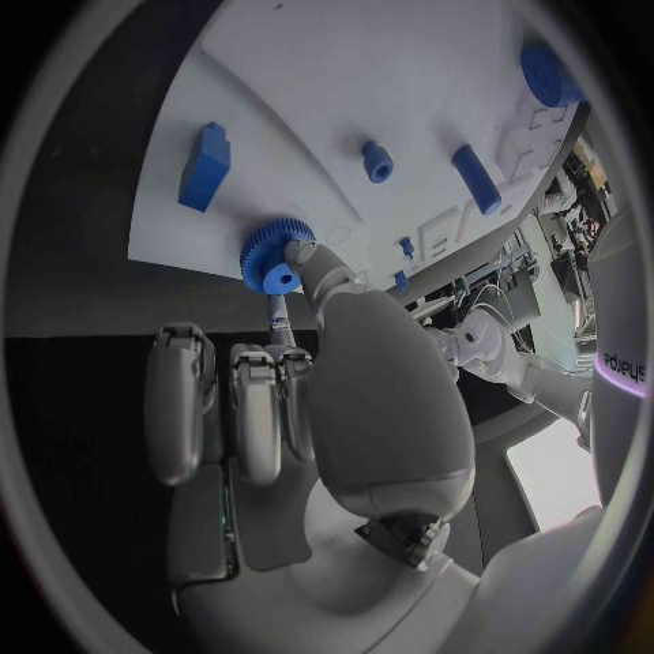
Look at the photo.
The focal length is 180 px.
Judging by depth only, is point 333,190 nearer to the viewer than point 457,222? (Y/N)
Y

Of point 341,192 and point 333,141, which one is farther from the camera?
The farther one is point 341,192.

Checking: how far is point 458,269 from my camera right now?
It's 45.7 centimetres away.

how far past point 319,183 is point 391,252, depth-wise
12.1 centimetres.

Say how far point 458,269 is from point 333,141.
Roughly 57.1 centimetres.

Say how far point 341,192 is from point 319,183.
They're about 1.9 centimetres apart.

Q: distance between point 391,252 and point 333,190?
14.0 centimetres or so.

